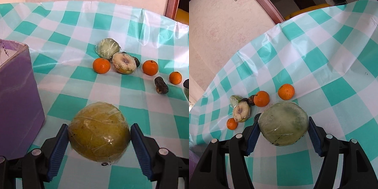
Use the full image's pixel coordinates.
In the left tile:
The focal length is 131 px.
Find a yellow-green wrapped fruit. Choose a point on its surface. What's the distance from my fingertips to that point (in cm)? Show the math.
Where the fingertips would meet: pixel (100, 128), depth ≈ 13.1 cm
Yellow-green wrapped fruit: pixel (98, 137), depth ≈ 9.9 cm
Forward = object depth - fingertip depth = 9.9 - 13.1 = -3.2 cm
Right of the fingertips ≈ -0.1 cm
Down from the fingertips ≈ -0.1 cm
Straight-line distance = √(forward² + right² + down²) = √((-3.2)² + (-0.1)² + (-0.1)²) = 3.2 cm
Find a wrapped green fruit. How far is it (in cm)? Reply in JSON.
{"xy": [108, 48], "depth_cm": 34.9}
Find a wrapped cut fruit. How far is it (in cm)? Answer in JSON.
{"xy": [124, 62], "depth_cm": 30.7}
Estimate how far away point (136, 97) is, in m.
0.256
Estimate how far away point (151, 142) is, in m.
0.086
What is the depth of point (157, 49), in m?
0.384
